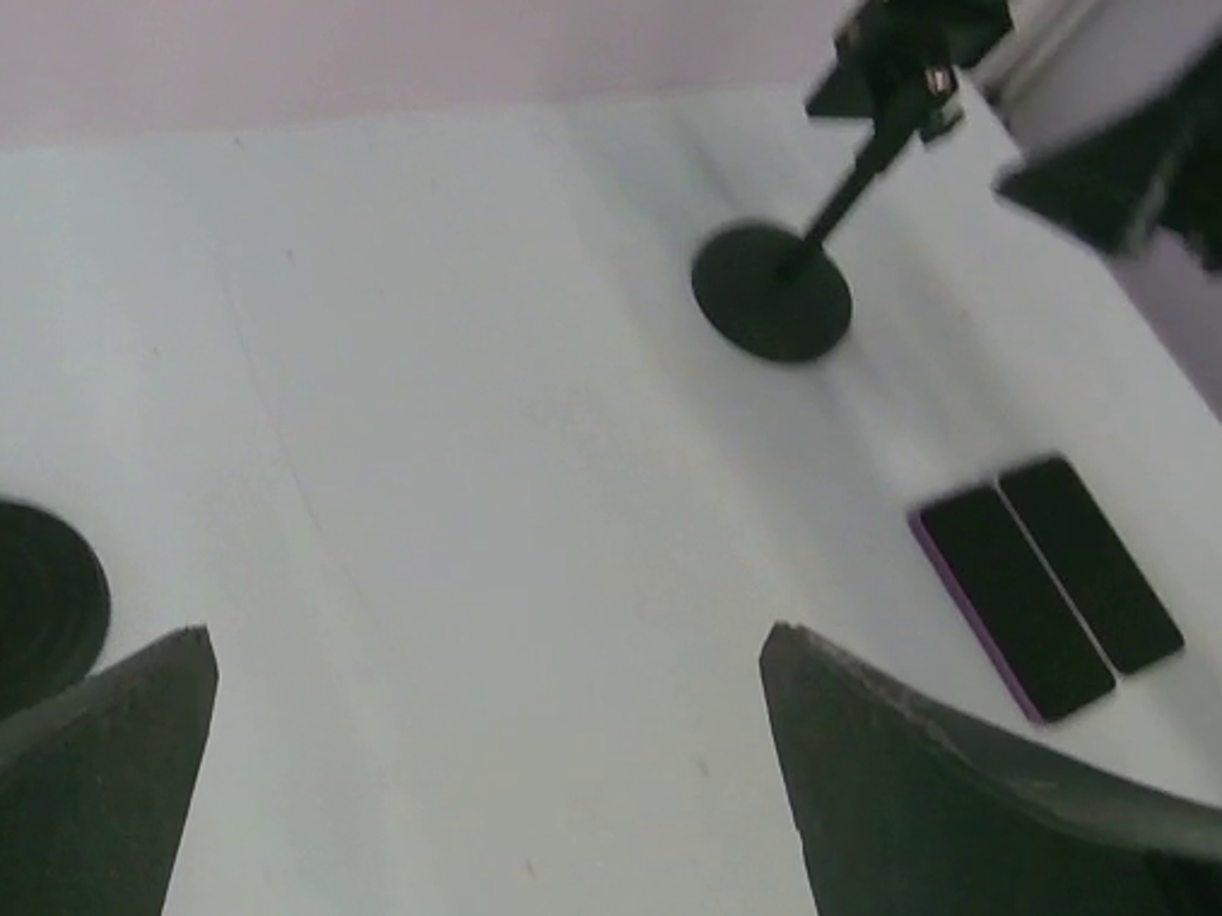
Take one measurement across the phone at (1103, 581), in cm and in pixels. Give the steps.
Actual size ≈ 14.0 cm
Edges: (1027, 465), (1155, 661)
Size in the image = √((1155 - 1027)² + (661 - 465)²) = 234 px
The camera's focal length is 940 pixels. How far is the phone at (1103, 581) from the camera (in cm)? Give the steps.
Distance = focal length · actual size / size in the image = 940 · 14.0 / 234 = 56.2 cm
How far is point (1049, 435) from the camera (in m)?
0.644
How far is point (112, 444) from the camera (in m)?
0.472
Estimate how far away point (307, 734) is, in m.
0.435
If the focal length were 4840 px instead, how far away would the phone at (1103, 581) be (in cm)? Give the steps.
Distance = focal length · actual size / size in the image = 4840 · 14.0 / 234 = 289.6 cm
